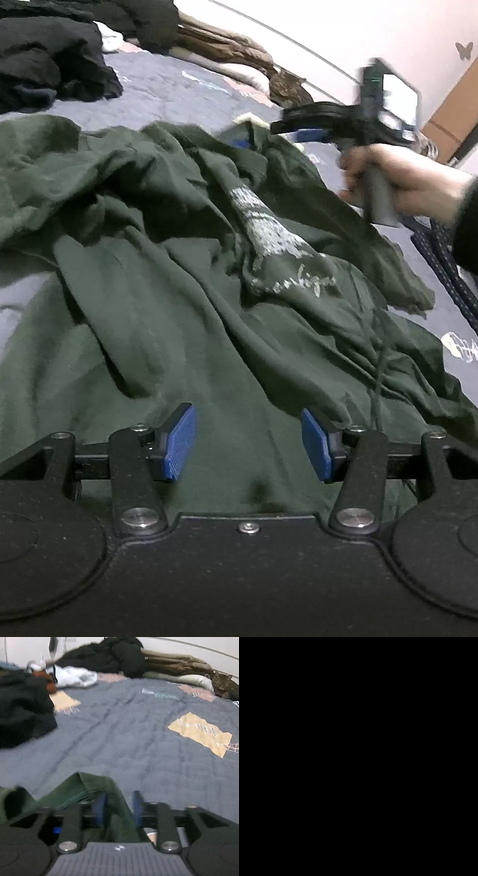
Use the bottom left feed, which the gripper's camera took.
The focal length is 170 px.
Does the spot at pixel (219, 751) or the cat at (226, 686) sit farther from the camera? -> The cat at (226, 686) is further.
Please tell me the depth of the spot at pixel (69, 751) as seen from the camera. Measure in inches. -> Maybe 13.7 in.
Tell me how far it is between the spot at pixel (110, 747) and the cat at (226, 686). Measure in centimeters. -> 96.6 cm or so.
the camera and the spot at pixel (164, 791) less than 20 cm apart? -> No.
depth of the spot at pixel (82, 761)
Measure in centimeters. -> Approximately 32.5 cm.
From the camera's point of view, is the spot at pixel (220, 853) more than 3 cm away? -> Yes.
